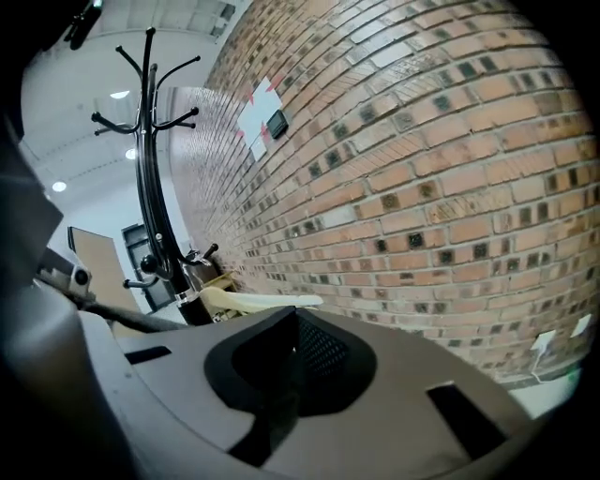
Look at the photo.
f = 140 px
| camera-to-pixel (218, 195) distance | 109.6 centimetres |
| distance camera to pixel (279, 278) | 85.9 centimetres |
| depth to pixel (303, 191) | 51.5 centimetres |
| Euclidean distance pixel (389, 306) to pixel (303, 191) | 52.5 centimetres |
